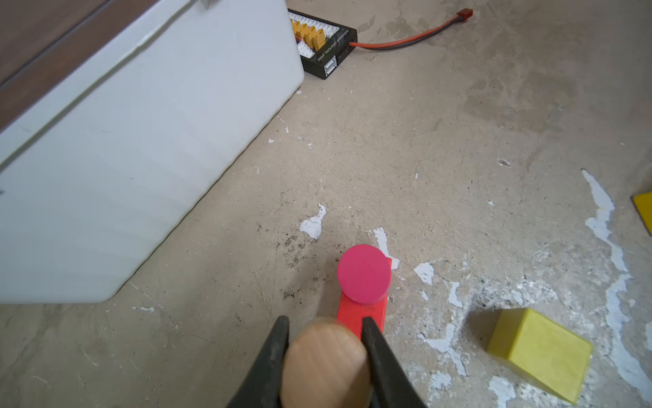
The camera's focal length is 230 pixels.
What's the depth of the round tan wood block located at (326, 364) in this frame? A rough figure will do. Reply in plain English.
I'd say 7 centimetres.
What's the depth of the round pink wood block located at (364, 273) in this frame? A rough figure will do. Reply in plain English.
I'd say 12 centimetres.
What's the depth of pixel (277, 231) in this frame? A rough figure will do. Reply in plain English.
I'd say 21 centimetres.
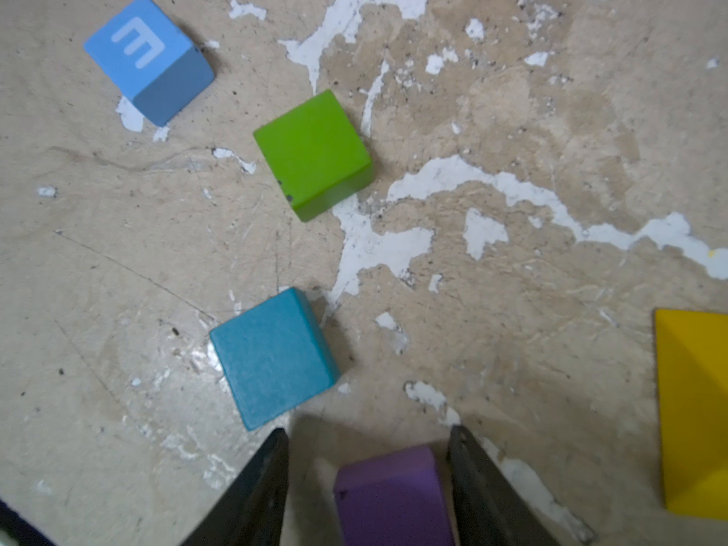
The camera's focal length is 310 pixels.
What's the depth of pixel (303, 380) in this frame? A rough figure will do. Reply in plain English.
I'd say 9 centimetres.
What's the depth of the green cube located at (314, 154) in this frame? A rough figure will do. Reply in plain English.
I'd say 10 centimetres.
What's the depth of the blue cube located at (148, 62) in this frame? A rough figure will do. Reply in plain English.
I'd say 11 centimetres.
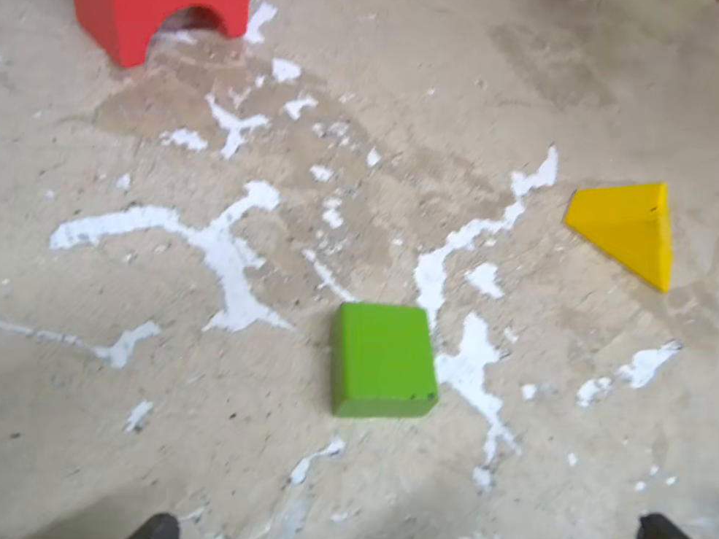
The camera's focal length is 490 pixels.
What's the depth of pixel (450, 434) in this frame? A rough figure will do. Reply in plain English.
I'd say 16 centimetres.
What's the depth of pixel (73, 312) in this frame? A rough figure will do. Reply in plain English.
I'd say 15 centimetres.
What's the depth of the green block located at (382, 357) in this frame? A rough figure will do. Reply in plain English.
I'd say 15 centimetres.
